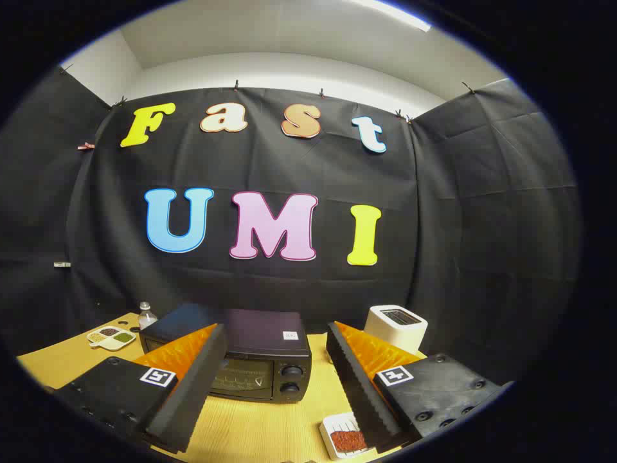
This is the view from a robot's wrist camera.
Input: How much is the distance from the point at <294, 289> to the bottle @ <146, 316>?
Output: 583 mm
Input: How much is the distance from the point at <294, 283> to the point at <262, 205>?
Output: 392 mm
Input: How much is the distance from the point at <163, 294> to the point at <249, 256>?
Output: 433 mm
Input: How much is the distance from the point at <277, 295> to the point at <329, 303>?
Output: 233 mm
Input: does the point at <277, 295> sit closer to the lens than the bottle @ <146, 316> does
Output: no
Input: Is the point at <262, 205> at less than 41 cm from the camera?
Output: no
